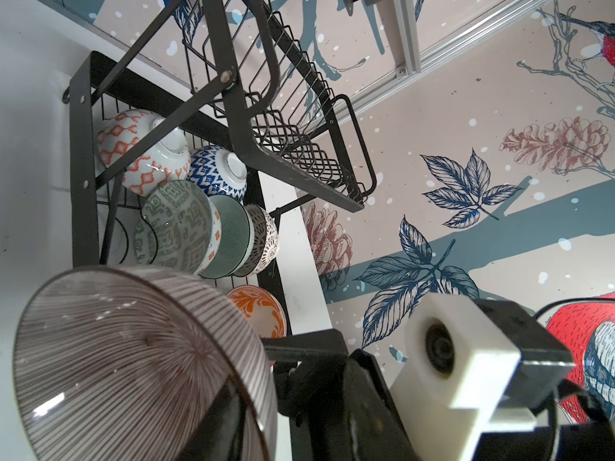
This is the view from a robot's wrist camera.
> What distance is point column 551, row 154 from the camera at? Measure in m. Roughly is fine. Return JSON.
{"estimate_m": 0.58}
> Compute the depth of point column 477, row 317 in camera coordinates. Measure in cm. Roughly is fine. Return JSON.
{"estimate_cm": 11}
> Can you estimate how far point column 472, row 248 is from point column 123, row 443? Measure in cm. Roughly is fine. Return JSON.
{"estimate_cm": 71}
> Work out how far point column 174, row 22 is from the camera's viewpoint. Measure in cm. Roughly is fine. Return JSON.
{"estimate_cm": 43}
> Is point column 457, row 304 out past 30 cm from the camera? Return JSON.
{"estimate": false}
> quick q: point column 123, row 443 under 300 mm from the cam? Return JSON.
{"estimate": true}
